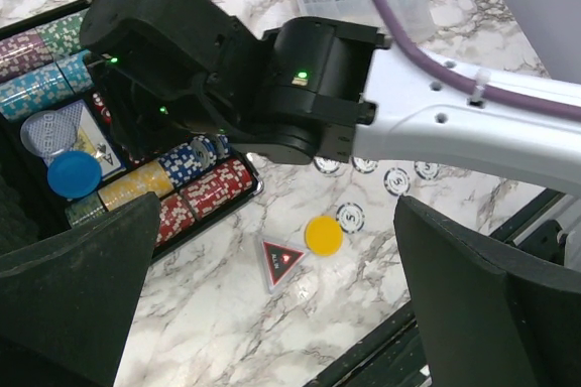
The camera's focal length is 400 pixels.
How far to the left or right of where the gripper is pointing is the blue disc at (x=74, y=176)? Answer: Left 21.9 centimeters
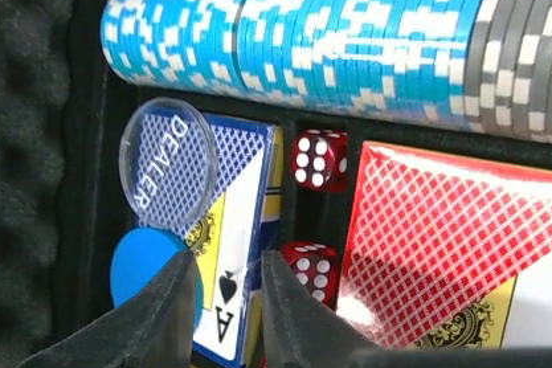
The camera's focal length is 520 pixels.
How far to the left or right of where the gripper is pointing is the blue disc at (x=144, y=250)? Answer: Left 3.6 centimeters
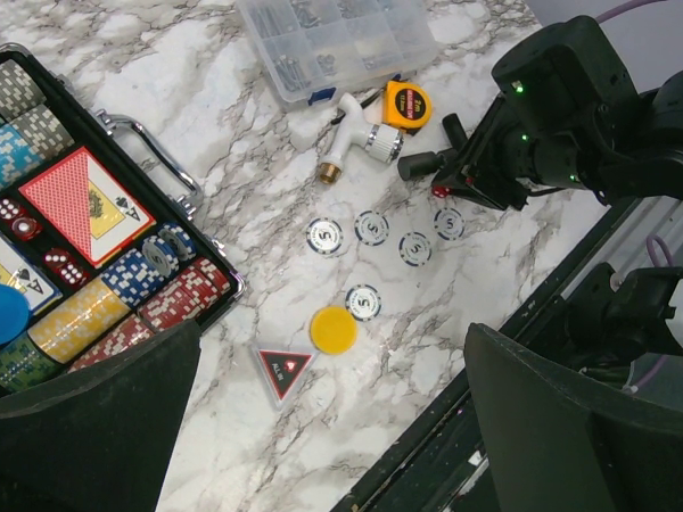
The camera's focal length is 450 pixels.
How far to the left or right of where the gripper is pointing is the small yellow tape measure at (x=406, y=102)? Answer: Right 7.3 centimeters
